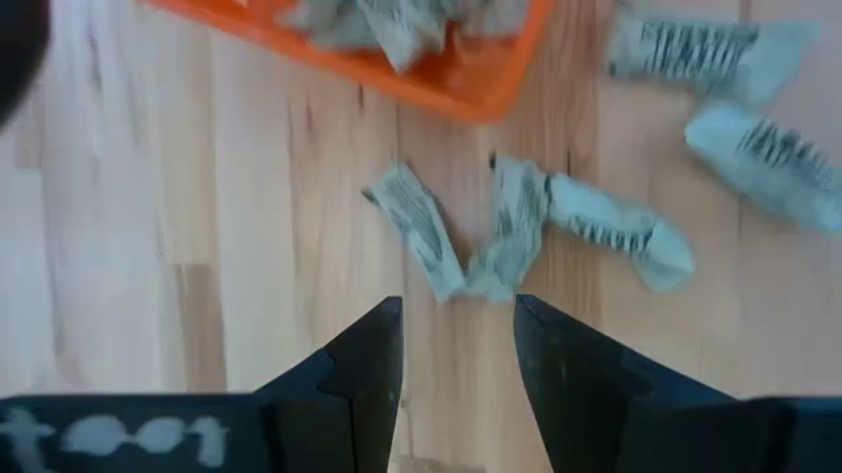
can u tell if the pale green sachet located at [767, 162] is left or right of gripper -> Right, that's it.
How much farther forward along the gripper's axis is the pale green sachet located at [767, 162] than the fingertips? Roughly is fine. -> Roughly 3 centimeters ahead of the tips.
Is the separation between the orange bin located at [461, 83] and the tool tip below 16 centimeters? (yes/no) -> yes
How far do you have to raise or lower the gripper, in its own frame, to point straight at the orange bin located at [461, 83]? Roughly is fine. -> You'd move 6 centimeters up.
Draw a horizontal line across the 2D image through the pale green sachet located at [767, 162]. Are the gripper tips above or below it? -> In the 2D image, the gripper tips are below the pale green sachet located at [767, 162].
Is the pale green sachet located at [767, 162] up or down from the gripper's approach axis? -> The gripper should go up.
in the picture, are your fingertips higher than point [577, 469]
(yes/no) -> Yes.
